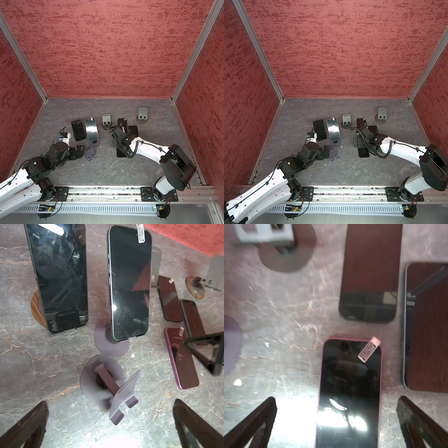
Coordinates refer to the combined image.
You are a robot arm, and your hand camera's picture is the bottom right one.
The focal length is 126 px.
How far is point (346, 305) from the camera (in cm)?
16.0
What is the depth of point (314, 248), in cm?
17.9
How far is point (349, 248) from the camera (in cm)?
16.7
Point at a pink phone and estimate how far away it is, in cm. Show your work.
Pixel: (349, 392)
Endpoints: (319, 391), (380, 393)
Apparent size = sqrt((380 - 319)**2 + (393 - 391)**2) = 61 px
Actual size ~ 7.0 cm
Distance = focal length * actual size / apparent size = 126 * 7.0 / 61 = 14.5 cm
